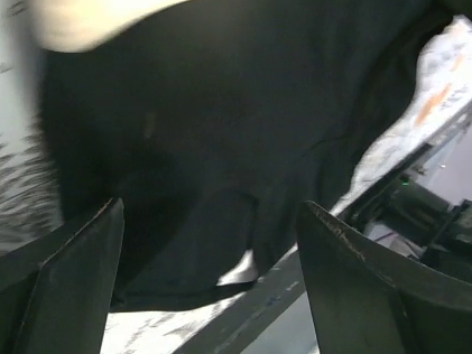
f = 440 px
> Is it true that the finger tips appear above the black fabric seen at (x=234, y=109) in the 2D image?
No.
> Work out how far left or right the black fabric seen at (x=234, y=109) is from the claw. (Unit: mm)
10 mm right.
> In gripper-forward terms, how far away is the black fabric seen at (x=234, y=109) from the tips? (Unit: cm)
4.7 cm.
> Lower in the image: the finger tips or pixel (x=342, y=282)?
Pixel (x=342, y=282).
